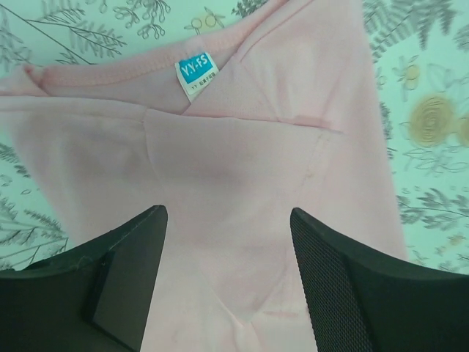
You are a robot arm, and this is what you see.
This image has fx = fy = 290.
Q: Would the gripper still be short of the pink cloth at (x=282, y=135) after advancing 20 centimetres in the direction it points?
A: no
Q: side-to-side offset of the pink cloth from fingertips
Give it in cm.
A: right: 3.9 centimetres
